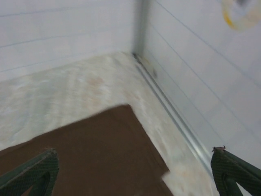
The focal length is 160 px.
- the metal rail at 171,110 lateral displacement relative to the gripper: 123 millimetres to the right
- end effector approach distance the metal rail at 171,110: 378 millimetres
